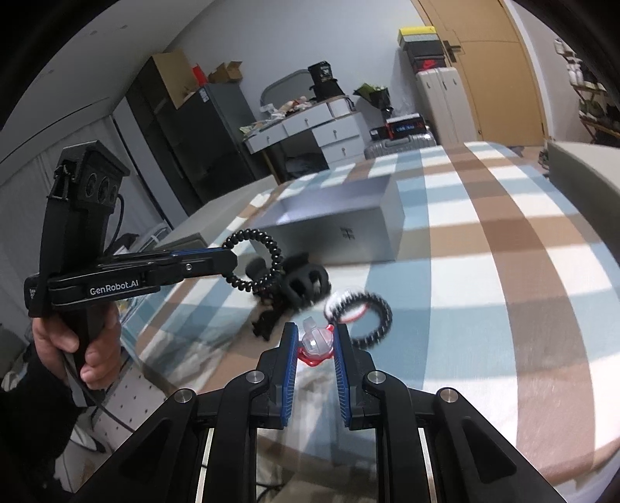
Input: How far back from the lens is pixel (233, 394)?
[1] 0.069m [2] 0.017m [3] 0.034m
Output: [1]
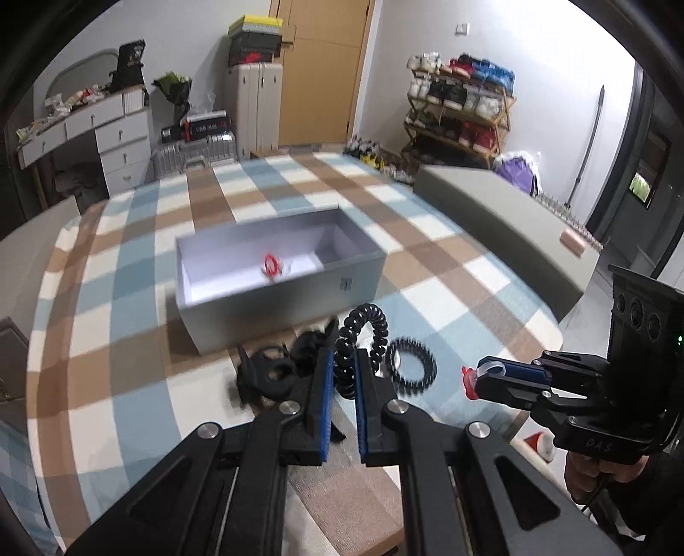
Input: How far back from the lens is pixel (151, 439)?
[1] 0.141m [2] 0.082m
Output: [1]
